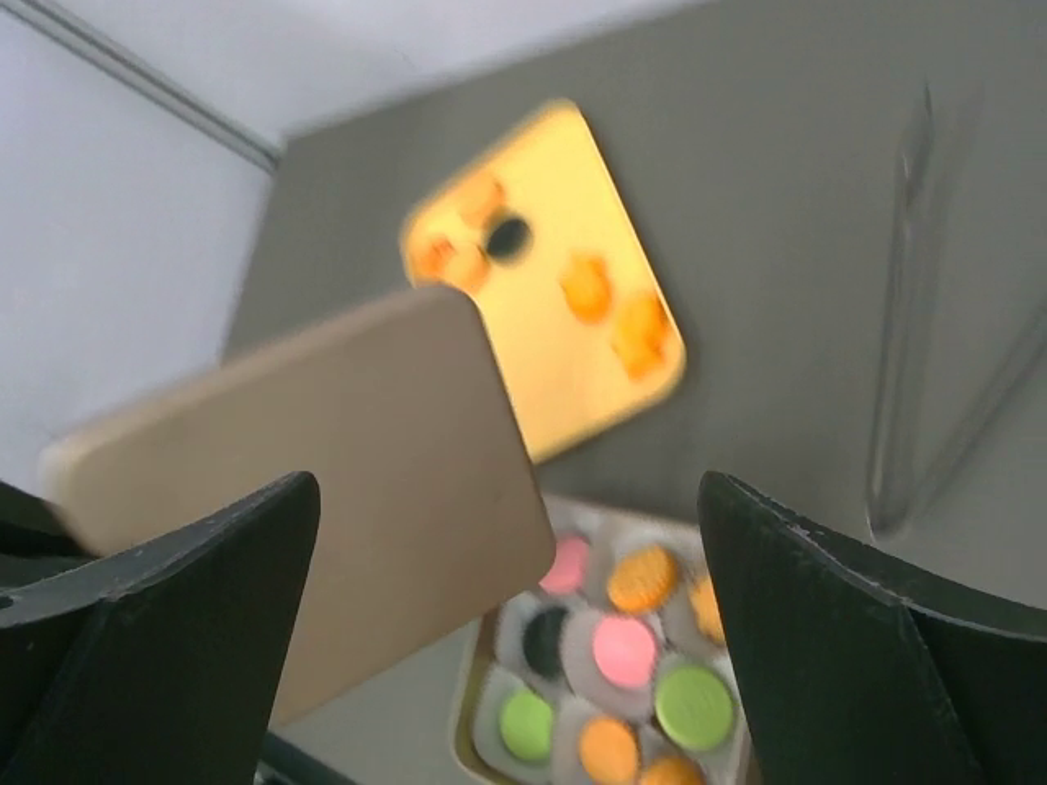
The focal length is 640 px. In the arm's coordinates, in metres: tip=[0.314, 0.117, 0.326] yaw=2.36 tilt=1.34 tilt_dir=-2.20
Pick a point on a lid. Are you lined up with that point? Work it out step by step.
Lid: pixel (383, 401)
Going straight down, the gripper lands at: (794, 605)
Error right in the image ≈ -0.107 m
Error up in the image ≈ 0.070 m
Image right, in the arm's axes = (cos(yaw), sin(yaw)) = (cos(2.36), sin(2.36)) = (-0.710, 0.704)
Image up, in the arm's axes = (-sin(yaw), cos(yaw)) = (-0.704, -0.710)
Move = error right × image right + error up × image up = -0.107 × (-0.710, 0.704) + 0.070 × (-0.704, -0.710) = (0.027, -0.125) m
Target = tip + move = (0.314, 0.117) + (0.027, -0.125) = (0.341, -0.008) m
Length of the move = √(0.027² + (-0.125)²) = 0.128 m
Lined up (within 0.02 m)? 0.128 ≥ 0.02, so no
